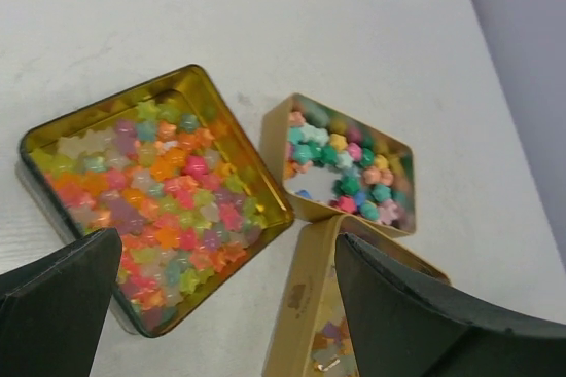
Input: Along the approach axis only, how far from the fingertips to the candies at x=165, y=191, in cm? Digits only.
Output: 14.6
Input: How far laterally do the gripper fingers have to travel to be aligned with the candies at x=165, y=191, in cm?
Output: 6.3 left
